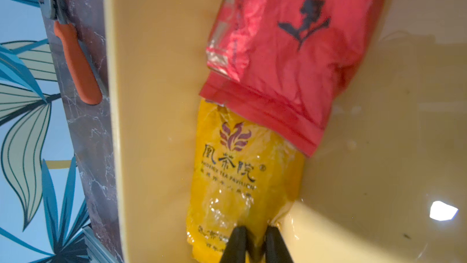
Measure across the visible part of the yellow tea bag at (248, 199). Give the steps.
Physical span ≈ 4.9 cm
Opposite edges: (192, 180), (286, 213)
Span in the image = √((286 − 192)² + (213 − 180)²) = 100 px
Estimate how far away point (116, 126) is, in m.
0.080
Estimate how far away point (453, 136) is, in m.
0.071
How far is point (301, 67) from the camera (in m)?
0.064
